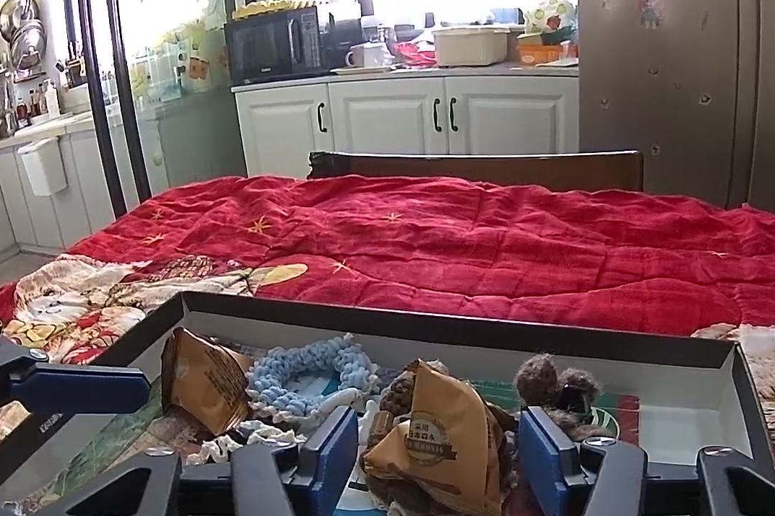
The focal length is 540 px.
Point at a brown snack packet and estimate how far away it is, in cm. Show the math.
Location: (445, 449)
Edge pixels: (428, 494), (473, 388)
Size in pixels = sqrt((473 - 428)^2 + (494 - 388)^2) = 115 px
Actual size ≈ 4.1 cm
Depth = focal length * actual size / size in pixels = 540 * 4.1 / 115 = 19.3 cm
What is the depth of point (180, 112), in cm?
188.3
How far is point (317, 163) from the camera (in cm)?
74.2
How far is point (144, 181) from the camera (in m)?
1.737
